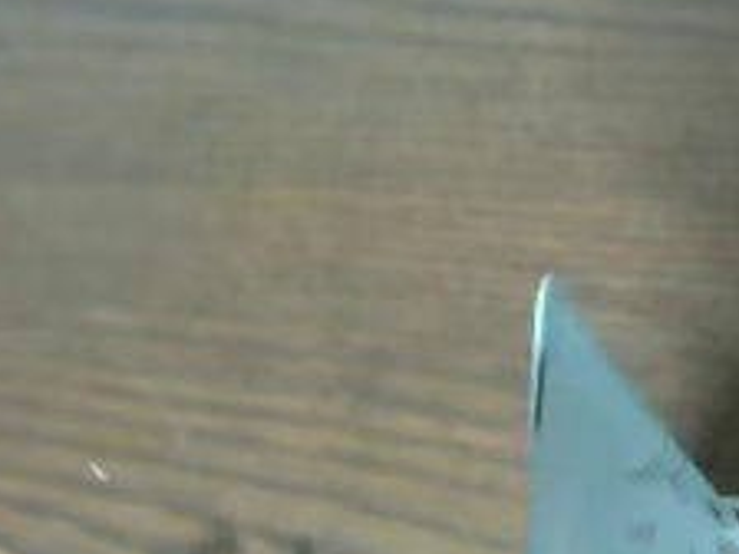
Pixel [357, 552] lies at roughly 13.1 in from the camera.
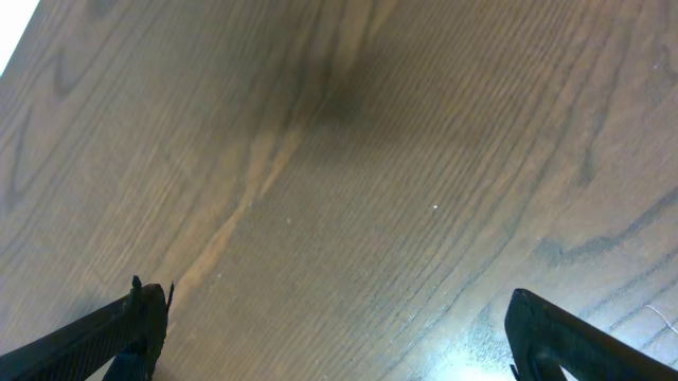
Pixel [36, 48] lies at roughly 14.6 in from the camera.
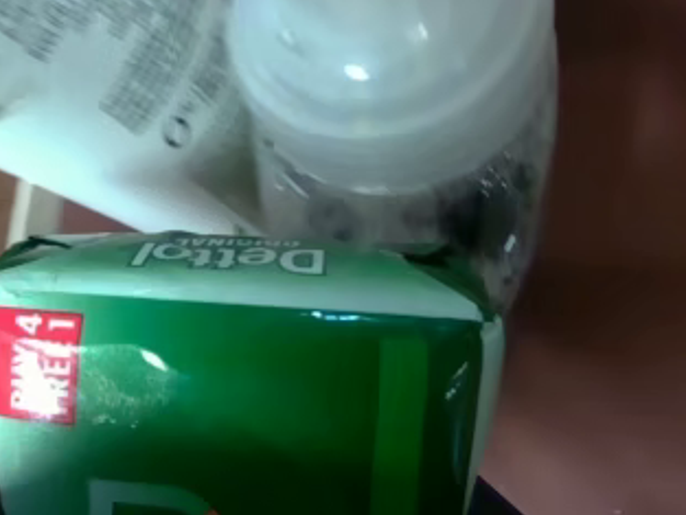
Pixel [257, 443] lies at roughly 2.6 in from the camera.
